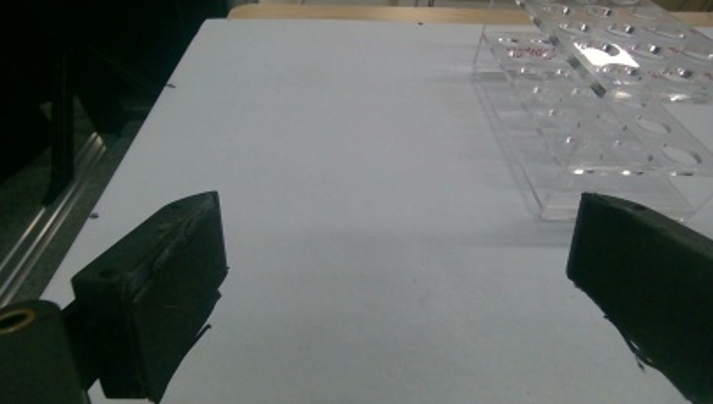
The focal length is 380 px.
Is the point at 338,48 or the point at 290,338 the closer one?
the point at 290,338

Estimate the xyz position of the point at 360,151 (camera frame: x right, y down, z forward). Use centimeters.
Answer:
(0.3, -2.9, 22.5)

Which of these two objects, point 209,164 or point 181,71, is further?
point 181,71

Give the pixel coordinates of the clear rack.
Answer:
(599,123)

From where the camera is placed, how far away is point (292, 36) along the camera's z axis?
0.34 metres

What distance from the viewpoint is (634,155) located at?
166 millimetres

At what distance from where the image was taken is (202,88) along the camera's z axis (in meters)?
0.27

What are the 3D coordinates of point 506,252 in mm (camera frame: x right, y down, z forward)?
(70, 23, 177)

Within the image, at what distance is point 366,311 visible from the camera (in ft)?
0.50

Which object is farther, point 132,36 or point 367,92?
point 132,36

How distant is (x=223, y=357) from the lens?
13.8 centimetres

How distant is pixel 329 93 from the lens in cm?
27.0

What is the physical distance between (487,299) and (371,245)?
0.06 m

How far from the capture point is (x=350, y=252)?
6.83 inches

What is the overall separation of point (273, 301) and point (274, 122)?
12.9cm

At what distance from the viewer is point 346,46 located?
324 mm

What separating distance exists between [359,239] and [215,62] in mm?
206

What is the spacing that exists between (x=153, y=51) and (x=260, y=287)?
1297 mm
